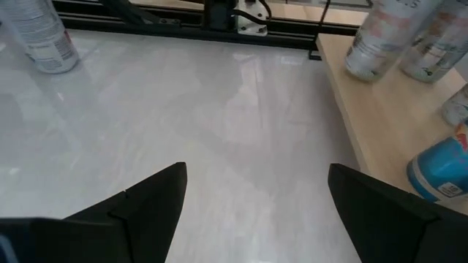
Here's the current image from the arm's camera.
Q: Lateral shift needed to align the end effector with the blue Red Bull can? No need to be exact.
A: Probably 16 centimetres right.
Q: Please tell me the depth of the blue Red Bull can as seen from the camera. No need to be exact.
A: Maybe 19 centimetres.
